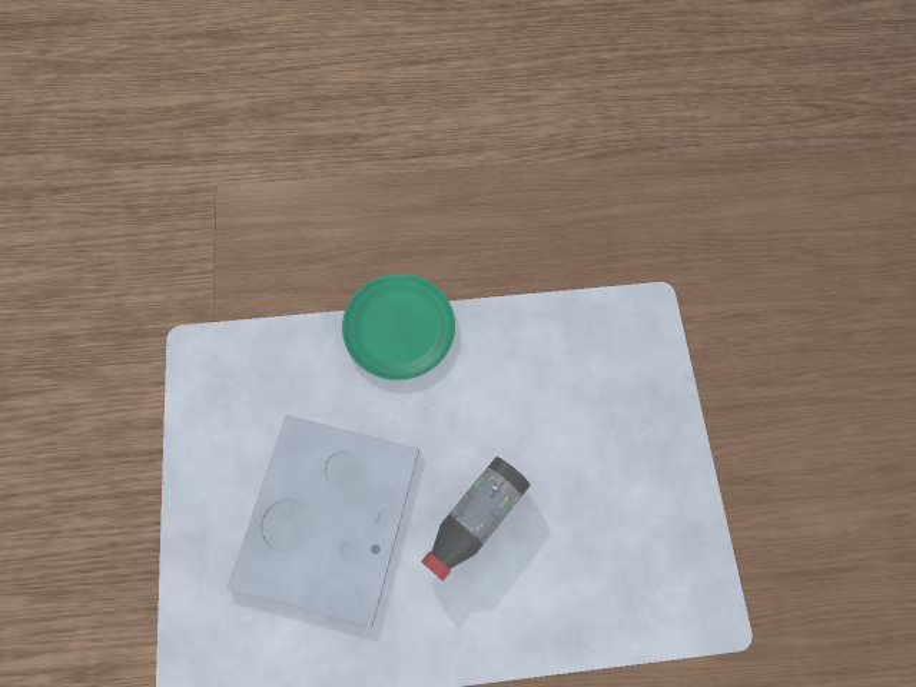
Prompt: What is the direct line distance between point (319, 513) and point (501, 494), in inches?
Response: 7.7 in.

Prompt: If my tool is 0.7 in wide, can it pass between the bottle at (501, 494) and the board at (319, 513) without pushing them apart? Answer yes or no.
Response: Yes.

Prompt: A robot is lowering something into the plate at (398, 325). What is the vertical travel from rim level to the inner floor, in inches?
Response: 0.3 in.

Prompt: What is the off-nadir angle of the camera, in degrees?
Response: 18 degrees.

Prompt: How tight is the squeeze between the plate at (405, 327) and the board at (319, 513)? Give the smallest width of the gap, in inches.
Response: 2.6 in.

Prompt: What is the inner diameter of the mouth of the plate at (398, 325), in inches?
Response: 5.0 in.

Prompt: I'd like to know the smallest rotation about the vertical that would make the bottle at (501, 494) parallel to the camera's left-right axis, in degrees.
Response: 50 degrees.

